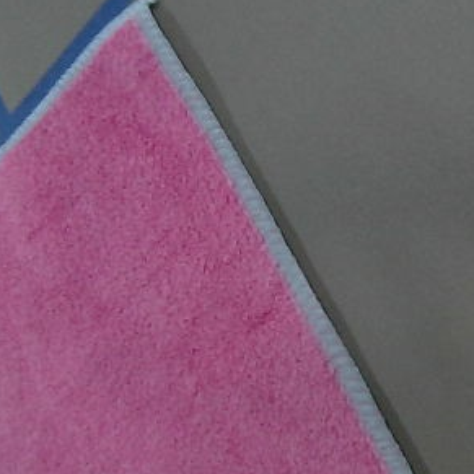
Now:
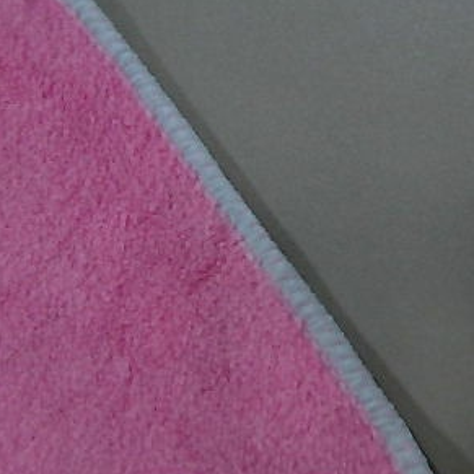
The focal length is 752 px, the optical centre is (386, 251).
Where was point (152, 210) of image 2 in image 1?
[225, 261]
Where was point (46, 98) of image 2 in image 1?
[148, 155]
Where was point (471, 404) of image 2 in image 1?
[458, 453]
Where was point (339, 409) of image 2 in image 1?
[356, 443]
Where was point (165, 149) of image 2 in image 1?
[240, 213]
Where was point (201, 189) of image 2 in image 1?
[265, 251]
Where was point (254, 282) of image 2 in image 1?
[300, 332]
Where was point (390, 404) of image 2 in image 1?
[395, 444]
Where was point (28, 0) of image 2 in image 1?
[141, 73]
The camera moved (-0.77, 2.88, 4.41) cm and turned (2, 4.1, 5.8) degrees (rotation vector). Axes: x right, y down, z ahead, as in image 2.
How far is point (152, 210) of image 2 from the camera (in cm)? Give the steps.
In image 1: (225, 261)
Lens distortion: small
With the camera's turn undone = (225, 261) rotated by (-2, -4.1, -5.8) degrees = (171, 307)
Disparity in y = 307 - 210 = 97 px
Pixels from centre = 307 - 251 = 56 px
Depth = (focal length * move down - pixels from centre * move ahead) / disparity = (752 * 2.88 - 56 * 4.41) / 97 = (2165.76 - 246.96) / 97 = 1918.8 / 97 = 19.8 cm
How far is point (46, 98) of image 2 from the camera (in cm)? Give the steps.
In image 1: (148, 155)
Lens distortion: small
With the camera's turn undone = (148, 155) rotated by (-2, -4.1, -5.8) degrees = (81, 207)
Disparity in y = 207 - 98 = 109 px
Pixels from centre = 207 - 251 = -44 px
Depth = (focal length * move down - pixels from centre * move ahead) / disparity = (752 * 2.88 - (-44) * 4.41) / 109 = (2165.76 - (-194.04)) / 109 = 2359.8 / 109 = 21.6 cm
